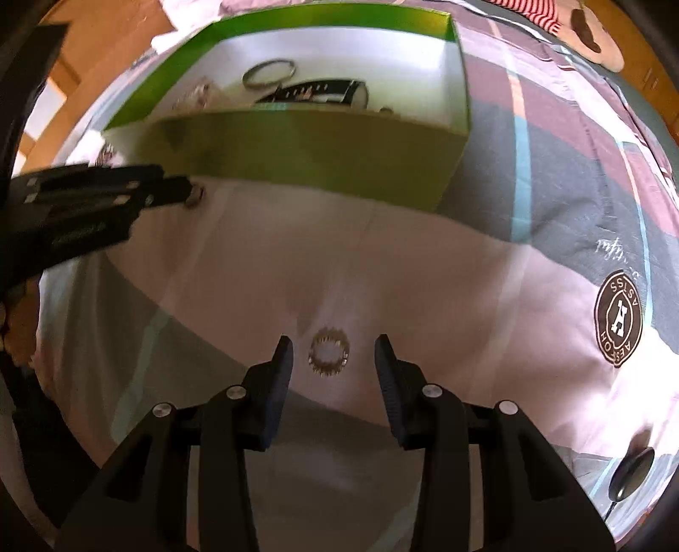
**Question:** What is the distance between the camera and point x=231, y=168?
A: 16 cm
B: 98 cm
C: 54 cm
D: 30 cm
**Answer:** A

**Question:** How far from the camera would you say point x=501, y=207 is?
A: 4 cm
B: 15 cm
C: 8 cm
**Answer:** B

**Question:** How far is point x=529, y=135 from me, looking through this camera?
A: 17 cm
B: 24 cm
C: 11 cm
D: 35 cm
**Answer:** A

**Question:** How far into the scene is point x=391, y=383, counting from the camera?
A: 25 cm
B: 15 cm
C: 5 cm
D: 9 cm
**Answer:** D

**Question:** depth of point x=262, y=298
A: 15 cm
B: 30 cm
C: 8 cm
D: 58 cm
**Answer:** A

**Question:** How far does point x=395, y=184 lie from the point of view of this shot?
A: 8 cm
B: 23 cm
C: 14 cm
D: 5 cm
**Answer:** C

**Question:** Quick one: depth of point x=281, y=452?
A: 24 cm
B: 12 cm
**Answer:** B

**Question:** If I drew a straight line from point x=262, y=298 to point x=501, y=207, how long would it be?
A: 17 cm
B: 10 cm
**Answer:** A

